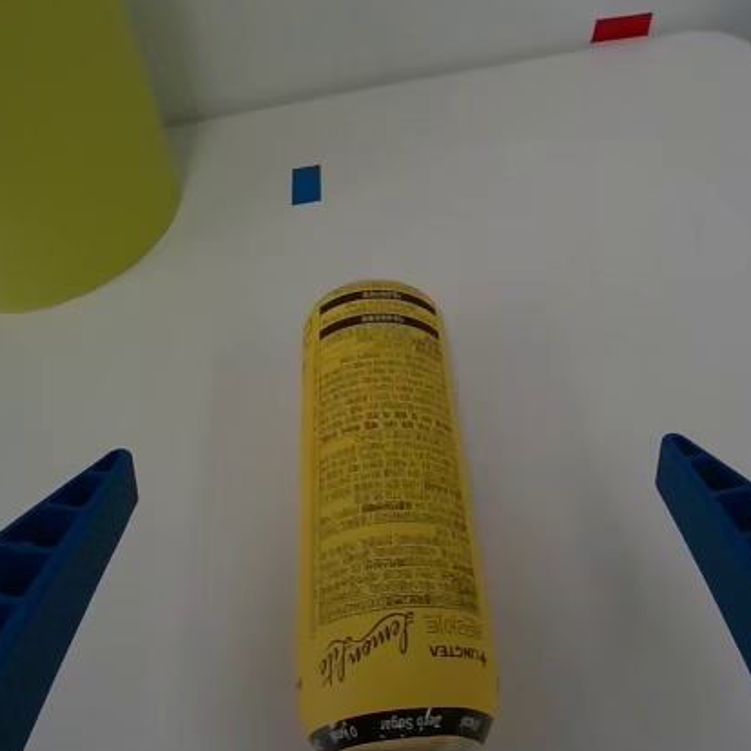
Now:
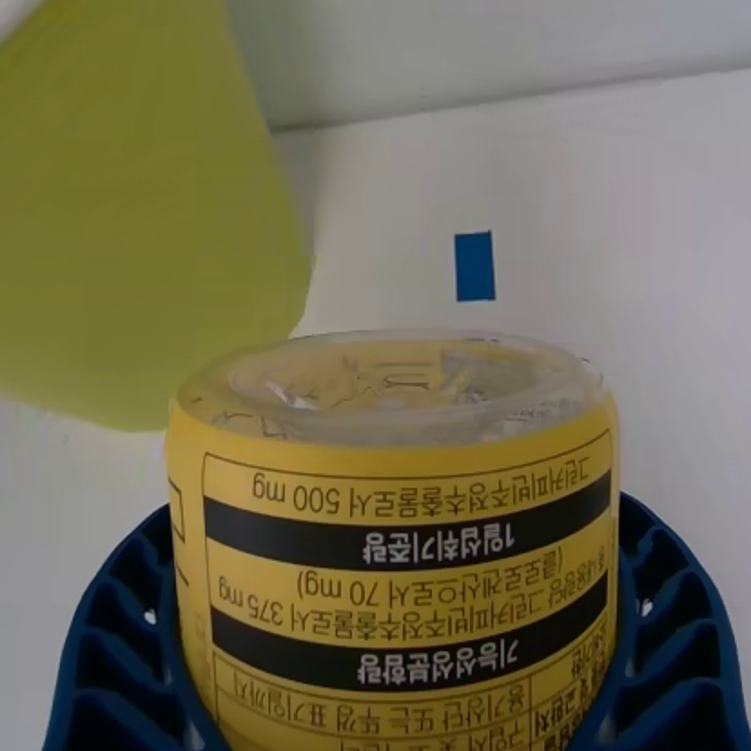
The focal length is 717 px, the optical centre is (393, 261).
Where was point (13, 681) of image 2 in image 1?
out of view
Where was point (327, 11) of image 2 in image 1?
[198, 23]
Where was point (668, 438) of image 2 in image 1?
[443, 262]
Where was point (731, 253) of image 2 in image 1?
[490, 159]
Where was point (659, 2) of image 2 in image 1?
[432, 17]
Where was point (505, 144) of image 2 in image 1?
[333, 117]
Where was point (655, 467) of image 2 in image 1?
[433, 279]
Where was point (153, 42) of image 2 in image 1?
out of view
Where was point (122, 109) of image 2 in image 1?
out of view
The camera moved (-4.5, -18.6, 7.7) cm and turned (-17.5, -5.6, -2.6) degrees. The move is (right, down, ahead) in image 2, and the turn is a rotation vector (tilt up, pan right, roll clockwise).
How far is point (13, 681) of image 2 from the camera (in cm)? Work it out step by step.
In image 1: out of view, so can't triangulate
Depth: about 28.9 cm
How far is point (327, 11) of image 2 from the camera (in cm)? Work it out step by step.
In image 1: (198, 23)
Lens distortion: small
Corrected for the turn = (198, 23) rotated by (17.5, 5.6, 2.6) degrees = (264, -257)
Disparity in y = -257 - 11 = -268 px
Pixels from centre = -257 - 261 = -518 px
Depth = (focal length * move down - pixels from centre * move ahead) / disparity = (717 * (-18.6) - (-518) * 7.7) / (-268) = (-13336.2 - (-3988.6)) / (-268) = -9347.6 / (-268) = 34.9 cm
